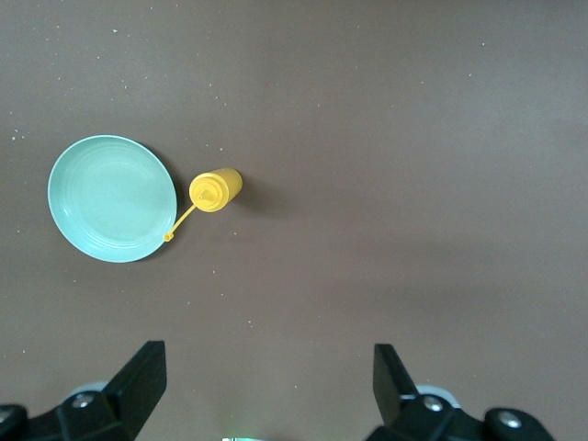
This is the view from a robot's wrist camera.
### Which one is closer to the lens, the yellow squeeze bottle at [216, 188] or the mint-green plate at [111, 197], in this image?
yellow squeeze bottle

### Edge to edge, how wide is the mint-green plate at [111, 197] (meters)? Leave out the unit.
0.195

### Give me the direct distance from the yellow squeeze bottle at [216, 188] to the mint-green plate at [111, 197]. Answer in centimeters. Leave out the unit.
24.7

